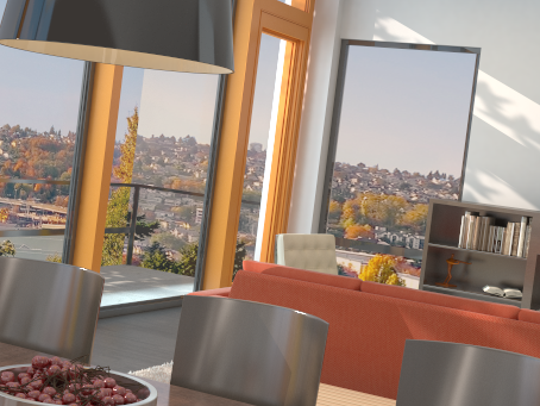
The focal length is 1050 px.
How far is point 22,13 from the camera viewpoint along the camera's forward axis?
229 cm

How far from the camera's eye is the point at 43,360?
2.57 meters

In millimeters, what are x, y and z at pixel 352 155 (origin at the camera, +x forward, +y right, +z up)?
(10333, 807, 467)

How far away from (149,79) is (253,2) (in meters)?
1.46

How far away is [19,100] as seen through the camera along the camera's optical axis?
6842 millimetres

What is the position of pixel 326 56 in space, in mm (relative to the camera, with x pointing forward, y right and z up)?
(10239, 548, 1423)

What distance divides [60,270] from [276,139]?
6.71 metres

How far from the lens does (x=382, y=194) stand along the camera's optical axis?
10200mm

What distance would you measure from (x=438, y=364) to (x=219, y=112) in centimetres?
650

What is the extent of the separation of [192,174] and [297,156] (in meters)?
1.76

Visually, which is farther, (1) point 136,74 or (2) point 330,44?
(2) point 330,44

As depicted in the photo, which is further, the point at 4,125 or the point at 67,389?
the point at 4,125

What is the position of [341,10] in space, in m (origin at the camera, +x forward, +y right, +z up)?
(10.27, 0.70, 1.88)

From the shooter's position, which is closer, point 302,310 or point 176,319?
point 302,310

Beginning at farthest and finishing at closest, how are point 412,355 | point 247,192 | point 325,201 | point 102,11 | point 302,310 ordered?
point 325,201, point 247,192, point 302,310, point 412,355, point 102,11

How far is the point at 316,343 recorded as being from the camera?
9.85 feet

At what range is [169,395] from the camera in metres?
2.96

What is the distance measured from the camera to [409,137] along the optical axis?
33.1 ft

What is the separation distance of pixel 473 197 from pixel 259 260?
82.7 inches

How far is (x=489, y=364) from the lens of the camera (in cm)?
287

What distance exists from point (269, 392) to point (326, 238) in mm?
4895

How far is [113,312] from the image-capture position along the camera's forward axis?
8102 millimetres

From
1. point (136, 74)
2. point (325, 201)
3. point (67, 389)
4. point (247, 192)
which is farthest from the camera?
point (325, 201)
